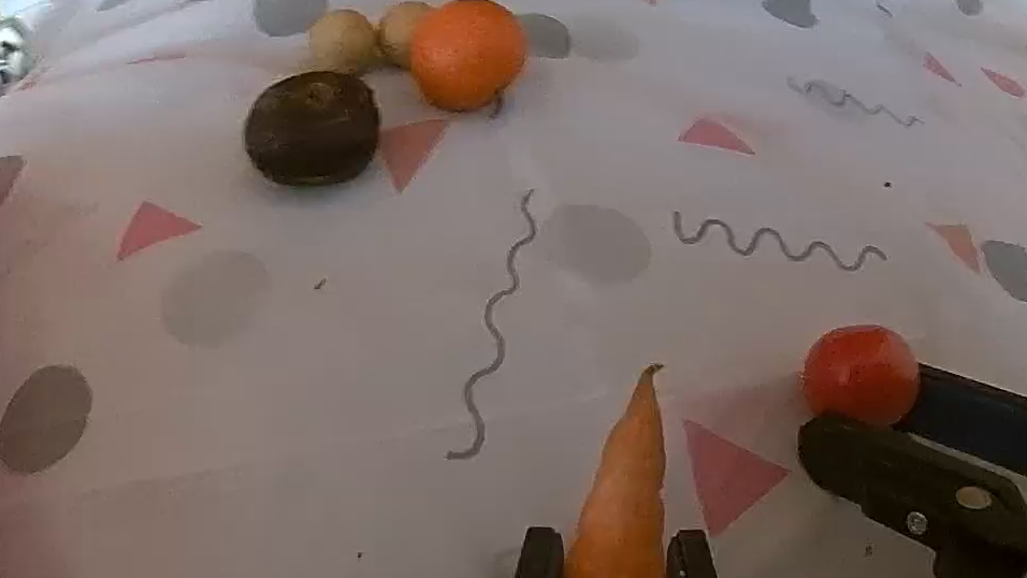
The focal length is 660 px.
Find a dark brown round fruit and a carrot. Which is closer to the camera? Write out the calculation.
Dark brown round fruit: at (313, 130), depth ≈ 15.9 cm
Carrot: at (622, 552), depth ≈ 10.7 cm
Depths: 10.7 < 15.9
Closer to the camera: carrot
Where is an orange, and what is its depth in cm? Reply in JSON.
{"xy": [468, 53], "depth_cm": 18.5}
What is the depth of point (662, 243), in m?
0.185
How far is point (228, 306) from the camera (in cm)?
14.4
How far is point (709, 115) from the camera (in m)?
0.228
